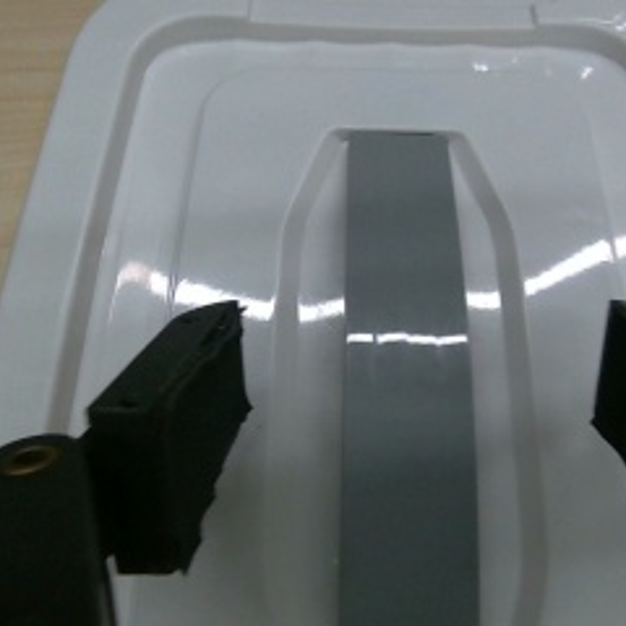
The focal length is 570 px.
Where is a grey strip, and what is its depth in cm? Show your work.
Pixel: (408, 447)
Endpoints: (345, 379), (470, 379)
Size in the image = 470 - 345 = 125 px
True size ~ 2.6 cm
Depth = focal length * true size / size in the image = 570 * 2.6 / 125 = 11.9 cm
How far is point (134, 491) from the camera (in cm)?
6.6
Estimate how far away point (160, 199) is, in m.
0.141
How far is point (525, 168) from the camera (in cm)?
14.8
